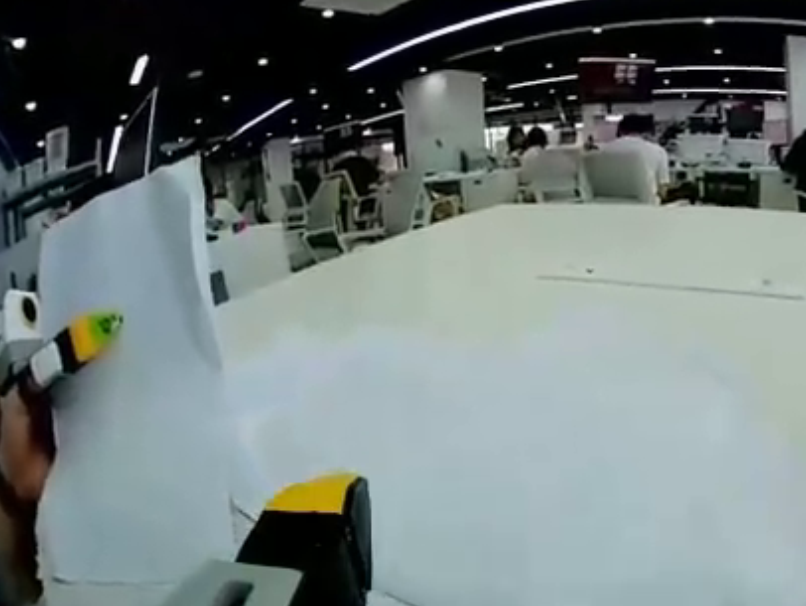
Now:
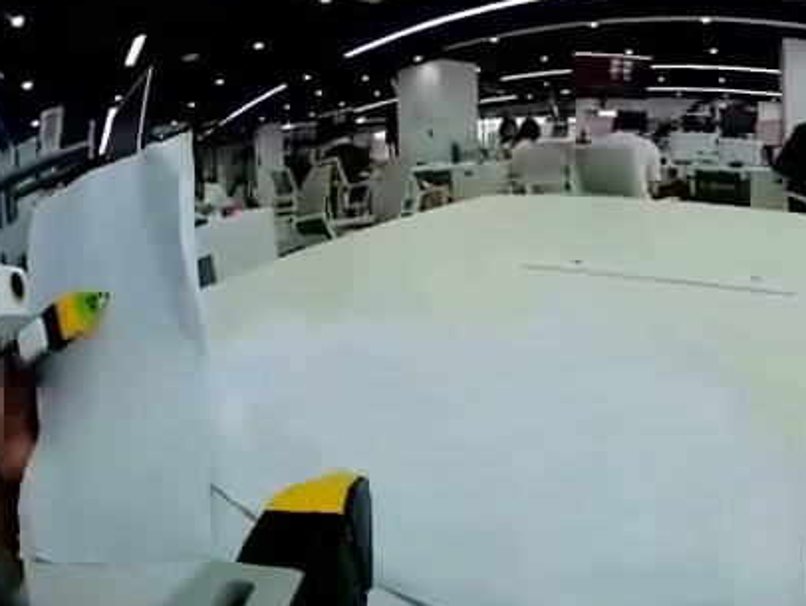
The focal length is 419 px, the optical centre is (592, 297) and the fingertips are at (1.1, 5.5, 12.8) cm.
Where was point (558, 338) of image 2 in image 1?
[572, 349]
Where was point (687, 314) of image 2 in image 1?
[699, 321]
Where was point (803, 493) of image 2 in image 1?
out of view
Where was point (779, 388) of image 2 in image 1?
[790, 393]
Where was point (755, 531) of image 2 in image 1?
[765, 539]
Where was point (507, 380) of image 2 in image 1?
[521, 392]
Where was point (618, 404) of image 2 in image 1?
[631, 413]
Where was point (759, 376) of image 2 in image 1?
[770, 382]
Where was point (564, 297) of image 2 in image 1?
[574, 306]
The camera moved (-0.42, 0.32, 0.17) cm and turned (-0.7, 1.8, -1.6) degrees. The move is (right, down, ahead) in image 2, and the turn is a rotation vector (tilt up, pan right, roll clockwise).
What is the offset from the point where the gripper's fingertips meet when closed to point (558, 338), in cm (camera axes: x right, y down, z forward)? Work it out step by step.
Same point in image 1: (572, 349)
Lens distortion: small
With the camera's turn undone = (572, 349) rotated by (0.7, -1.8, 1.6) degrees = (557, 343)
Parallax in y = 343 − 338 = 5 px, too small to triangulate
Depth ≈ 30.3 cm
Right of the camera = (x − centre x) × depth / focal length = (558 − 592) × 30.3 / 419 = -2.5 cm
Down from the camera = (y − centre y) × depth / focal length = (338 − 297) × 30.3 / 419 = 3.0 cm
From the fingertips = (right, down, depth) − fingertips = (-2.5, 3.0, 30.3) − (1.1, 5.5, 12.8) = (-3.6, -2.5, 17.5) cm
Would closing now pinch that exact spot? no
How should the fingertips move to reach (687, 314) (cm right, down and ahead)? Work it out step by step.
Same point in image 1: (699, 321)
Lens distortion: small
With the camera's turn undone = (699, 321) rotated by (0.7, -1.8, 1.6) degrees = (684, 318)
Parallax in y = 318 − 314 = 4 px, too small to triangulate
Depth ≈ 34.1 cm
Right of the camera ≈ 7.9 cm
Down from the camera ≈ 1.5 cm
From the fingertips = (right, down, depth) − fingertips = (7.9, 1.5, 34.1) − (1.1, 5.5, 12.8) = (6.8, -4.0, 21.3) cm
Would closing now pinch that exact spot? no
